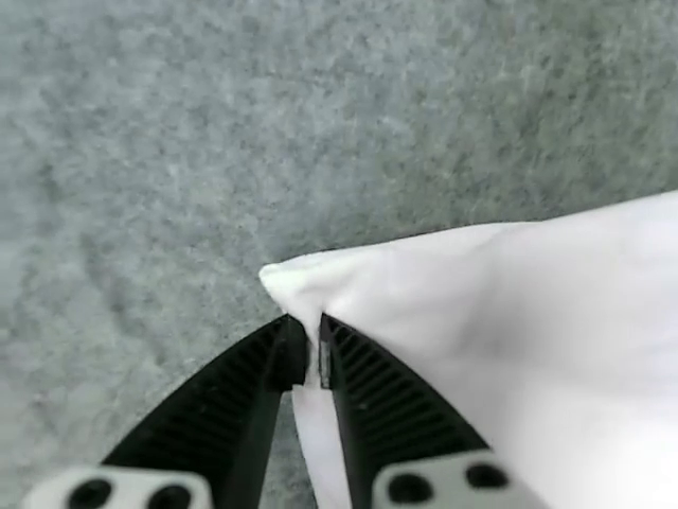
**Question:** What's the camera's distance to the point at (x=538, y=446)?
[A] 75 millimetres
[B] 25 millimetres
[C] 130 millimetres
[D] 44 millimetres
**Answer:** C

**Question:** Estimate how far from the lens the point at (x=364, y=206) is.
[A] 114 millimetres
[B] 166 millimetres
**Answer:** A

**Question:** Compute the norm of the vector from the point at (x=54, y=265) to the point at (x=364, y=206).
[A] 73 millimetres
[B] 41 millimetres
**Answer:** A

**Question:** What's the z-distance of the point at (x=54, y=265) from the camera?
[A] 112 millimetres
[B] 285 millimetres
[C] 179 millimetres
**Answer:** A

